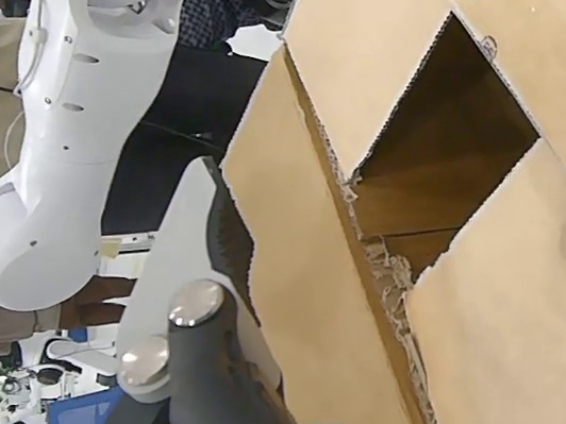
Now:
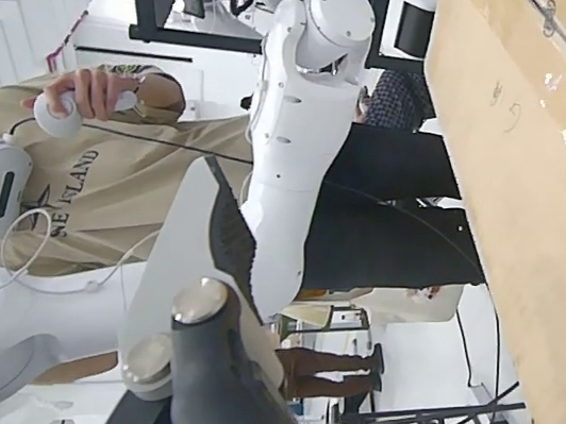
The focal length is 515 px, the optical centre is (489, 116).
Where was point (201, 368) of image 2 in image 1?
on the gripper
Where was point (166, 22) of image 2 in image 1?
out of view
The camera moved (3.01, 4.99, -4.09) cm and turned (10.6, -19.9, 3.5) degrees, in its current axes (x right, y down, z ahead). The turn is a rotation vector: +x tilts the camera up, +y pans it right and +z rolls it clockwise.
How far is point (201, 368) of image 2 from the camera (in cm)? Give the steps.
Same point in image 1: it moves with the camera, so can't triangulate
Depth by eye ≈ 7.2 cm
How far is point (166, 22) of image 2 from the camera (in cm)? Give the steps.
Same point in image 1: out of view, so can't triangulate
Depth by eye ≈ 80.6 cm
